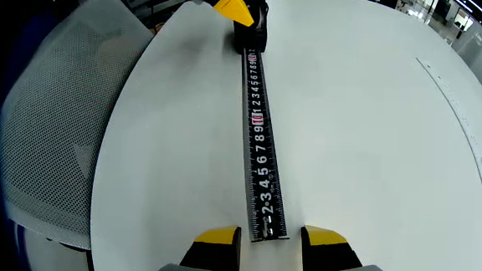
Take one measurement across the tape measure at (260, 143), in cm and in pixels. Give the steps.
Real size: about 2.4 cm
Edge pixels: (244, 146), (273, 142)
Size in pixels = sqrt((273 - 244)^2 + (146 - 142)^2) = 29 px
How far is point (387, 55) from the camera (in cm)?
24.2
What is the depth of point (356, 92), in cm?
19.3
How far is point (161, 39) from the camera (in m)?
0.28
